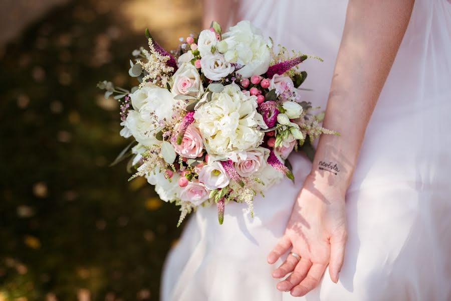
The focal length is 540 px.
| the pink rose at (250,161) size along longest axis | 5.4 centimetres |
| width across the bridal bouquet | 26.9 centimetres |
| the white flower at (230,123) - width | 10.3 centimetres |
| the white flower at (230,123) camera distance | 73.1 centimetres |
